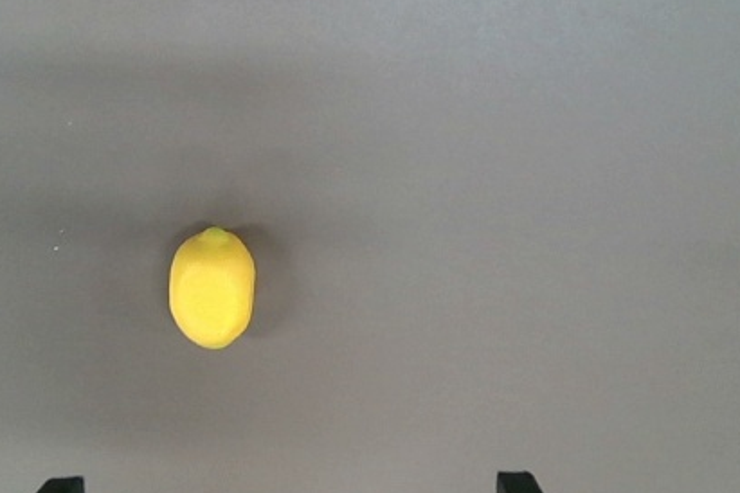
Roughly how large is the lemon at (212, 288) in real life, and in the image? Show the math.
Actual size ≈ 8.7 cm
Endpoints: (212, 227), (212, 348)
Apparent size = 348 − 227 = 121 px
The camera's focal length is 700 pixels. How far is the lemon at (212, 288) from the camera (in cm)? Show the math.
Distance from the camera = focal length × actual size / apparent size = 700 × 8.7 / 121 = 50.3 cm
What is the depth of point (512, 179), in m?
0.514
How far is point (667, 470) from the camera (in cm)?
58.8
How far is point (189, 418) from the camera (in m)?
0.579
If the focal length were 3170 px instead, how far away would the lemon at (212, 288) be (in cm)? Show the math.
Distance from the camera = focal length × actual size / apparent size = 3170 × 8.7 / 121 = 227.9 cm
